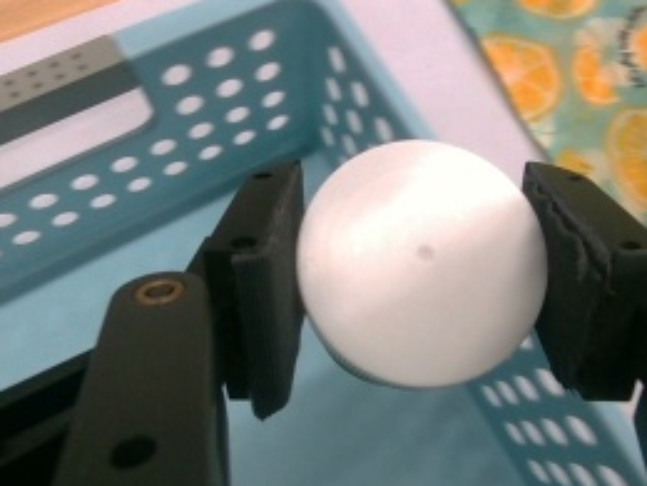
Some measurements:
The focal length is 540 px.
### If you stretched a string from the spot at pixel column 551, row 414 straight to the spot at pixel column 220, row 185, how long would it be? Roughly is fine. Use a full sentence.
The real-world distance between the spot at pixel column 551, row 414 and the spot at pixel column 220, row 185 is approximately 6 inches.

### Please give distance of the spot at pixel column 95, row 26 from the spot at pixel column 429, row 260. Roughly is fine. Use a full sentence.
The real-world distance between the spot at pixel column 95, row 26 and the spot at pixel column 429, row 260 is approximately 10 inches.

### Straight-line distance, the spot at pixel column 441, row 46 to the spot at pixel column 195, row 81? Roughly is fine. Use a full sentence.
The spot at pixel column 195, row 81 lies at a distance from the spot at pixel column 441, row 46 of about 5 inches.

